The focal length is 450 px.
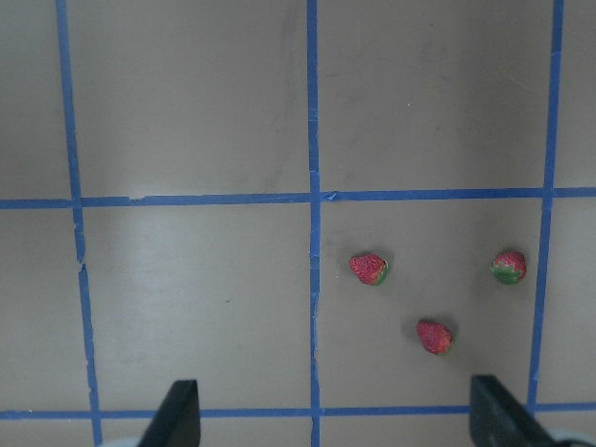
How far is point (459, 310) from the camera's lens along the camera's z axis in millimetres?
471

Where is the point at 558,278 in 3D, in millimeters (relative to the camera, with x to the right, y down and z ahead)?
(272, 58, 464)

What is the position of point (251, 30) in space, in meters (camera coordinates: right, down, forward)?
(-0.044, -0.185, 0.427)

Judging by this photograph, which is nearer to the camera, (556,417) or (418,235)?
(418,235)

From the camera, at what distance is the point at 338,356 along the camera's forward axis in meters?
0.479

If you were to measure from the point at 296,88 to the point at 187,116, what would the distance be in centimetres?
11.0

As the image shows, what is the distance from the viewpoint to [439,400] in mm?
487

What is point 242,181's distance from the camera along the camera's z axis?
17.72 inches

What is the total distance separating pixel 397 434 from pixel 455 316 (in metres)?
0.149

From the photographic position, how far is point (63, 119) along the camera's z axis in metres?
0.441

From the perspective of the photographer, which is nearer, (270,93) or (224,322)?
(270,93)

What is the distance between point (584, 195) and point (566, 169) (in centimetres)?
3.3

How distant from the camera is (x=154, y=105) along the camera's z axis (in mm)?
439

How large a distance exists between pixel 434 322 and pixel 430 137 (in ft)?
0.635

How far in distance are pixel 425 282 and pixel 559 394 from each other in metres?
0.198

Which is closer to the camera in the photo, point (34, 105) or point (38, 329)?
point (34, 105)

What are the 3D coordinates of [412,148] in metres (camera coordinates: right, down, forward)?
(0.113, -0.075, 0.444)

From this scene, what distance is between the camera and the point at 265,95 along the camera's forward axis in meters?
0.437

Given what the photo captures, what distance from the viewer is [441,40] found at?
428mm

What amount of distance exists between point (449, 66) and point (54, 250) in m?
0.439

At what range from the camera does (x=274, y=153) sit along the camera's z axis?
1.461 feet
